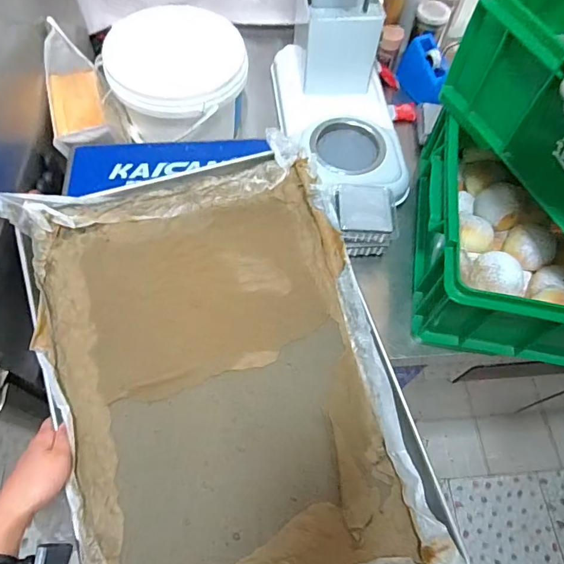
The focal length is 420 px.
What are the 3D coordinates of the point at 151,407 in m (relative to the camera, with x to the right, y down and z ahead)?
(-0.151, 0.148, 0.474)

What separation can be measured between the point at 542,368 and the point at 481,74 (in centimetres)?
49.7

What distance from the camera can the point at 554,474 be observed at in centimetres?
125.2

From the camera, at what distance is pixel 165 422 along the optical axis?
46.8cm

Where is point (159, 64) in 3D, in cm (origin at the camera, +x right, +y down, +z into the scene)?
(-20.1, -35.1, 73.3)

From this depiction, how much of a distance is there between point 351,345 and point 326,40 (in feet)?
1.827

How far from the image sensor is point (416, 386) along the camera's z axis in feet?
4.128

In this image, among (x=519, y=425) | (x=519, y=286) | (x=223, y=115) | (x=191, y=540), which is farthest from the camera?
(x=519, y=425)

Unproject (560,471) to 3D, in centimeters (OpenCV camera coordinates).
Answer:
(88.4, 60.6, 124.9)

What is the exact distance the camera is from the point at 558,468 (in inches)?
49.54

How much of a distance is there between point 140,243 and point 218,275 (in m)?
0.109

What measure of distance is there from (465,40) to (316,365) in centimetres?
50.4

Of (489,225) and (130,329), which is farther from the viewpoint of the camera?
(489,225)

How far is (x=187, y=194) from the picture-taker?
573 millimetres

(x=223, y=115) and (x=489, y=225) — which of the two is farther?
(x=223, y=115)

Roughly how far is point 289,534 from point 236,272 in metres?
0.310

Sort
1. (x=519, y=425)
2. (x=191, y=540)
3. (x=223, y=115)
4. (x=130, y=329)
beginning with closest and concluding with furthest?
1. (x=191, y=540)
2. (x=130, y=329)
3. (x=223, y=115)
4. (x=519, y=425)

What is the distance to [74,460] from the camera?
43.5 centimetres

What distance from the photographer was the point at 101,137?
0.699 meters

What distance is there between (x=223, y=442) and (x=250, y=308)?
0.535 feet

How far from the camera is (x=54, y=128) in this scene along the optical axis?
26.73 inches

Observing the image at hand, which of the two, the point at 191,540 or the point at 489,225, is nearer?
the point at 191,540

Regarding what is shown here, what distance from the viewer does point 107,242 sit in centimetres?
54.0
